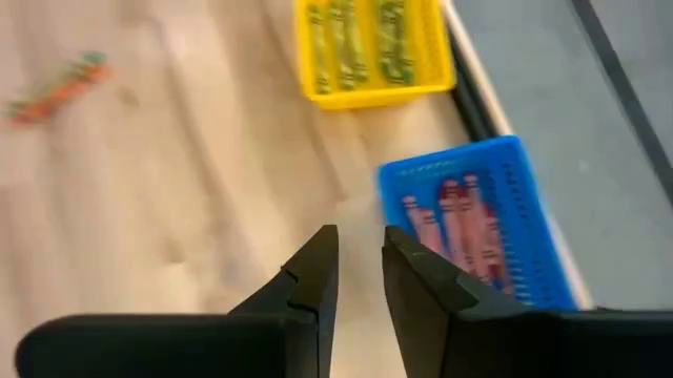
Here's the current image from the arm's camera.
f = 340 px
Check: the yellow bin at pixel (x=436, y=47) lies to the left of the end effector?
no
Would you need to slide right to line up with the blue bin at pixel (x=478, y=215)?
yes
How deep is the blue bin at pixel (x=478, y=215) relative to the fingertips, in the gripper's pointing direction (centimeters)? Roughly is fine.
17 centimeters
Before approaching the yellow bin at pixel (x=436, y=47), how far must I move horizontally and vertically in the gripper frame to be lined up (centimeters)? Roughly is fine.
right 7 centimeters and up 6 centimeters
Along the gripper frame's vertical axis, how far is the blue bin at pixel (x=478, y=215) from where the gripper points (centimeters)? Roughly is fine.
down 7 centimeters
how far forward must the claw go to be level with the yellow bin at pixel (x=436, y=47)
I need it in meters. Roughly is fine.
0.20 meters
